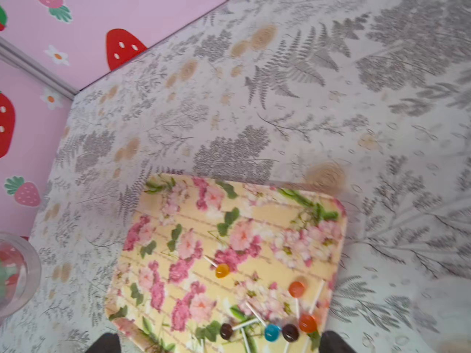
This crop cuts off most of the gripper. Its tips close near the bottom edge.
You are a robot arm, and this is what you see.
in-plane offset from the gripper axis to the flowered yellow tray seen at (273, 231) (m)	right: 0.059, down: 0.051
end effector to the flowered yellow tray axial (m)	0.165
